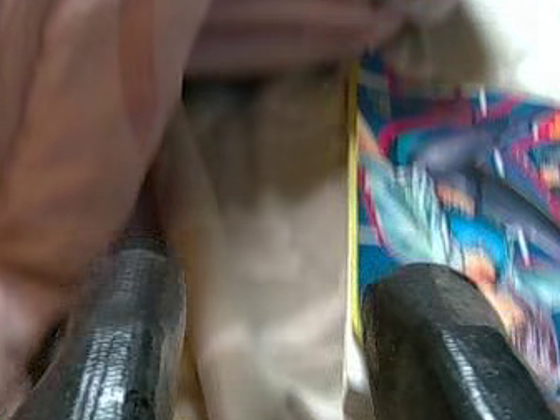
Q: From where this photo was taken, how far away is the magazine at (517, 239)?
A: ~0.303 m
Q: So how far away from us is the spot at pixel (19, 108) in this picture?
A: ~0.218 m
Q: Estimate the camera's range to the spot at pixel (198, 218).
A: ~0.268 m
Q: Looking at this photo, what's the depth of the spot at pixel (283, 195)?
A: ~0.298 m
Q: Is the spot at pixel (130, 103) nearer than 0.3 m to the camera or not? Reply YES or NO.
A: YES
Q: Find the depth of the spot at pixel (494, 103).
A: ~0.390 m
